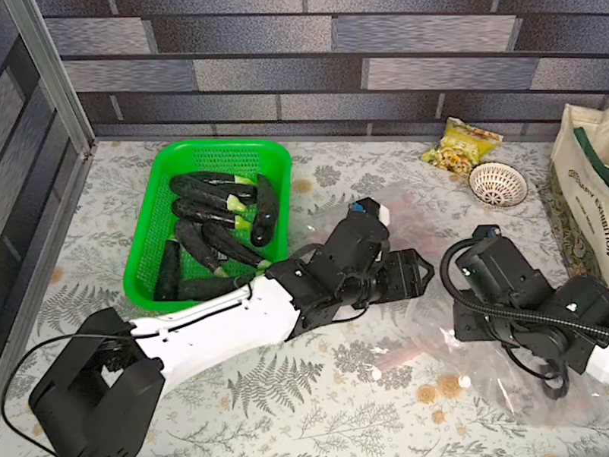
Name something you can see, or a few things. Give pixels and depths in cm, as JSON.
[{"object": "long eggplant lower stem", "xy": [197, 212], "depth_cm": 105.6}, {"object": "yellow snack packet", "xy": [462, 146], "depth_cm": 116.2}, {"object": "small patterned bowl", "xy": [496, 182], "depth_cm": 113.3}]
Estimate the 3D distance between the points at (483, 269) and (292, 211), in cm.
56.7
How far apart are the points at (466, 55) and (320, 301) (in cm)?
70.5
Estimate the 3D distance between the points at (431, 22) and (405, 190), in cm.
33.8
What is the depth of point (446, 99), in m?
1.202
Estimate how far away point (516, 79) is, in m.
1.166
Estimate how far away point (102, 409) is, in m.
0.448
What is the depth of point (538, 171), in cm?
118.2
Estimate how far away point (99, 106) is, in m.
1.203
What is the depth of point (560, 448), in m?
0.831
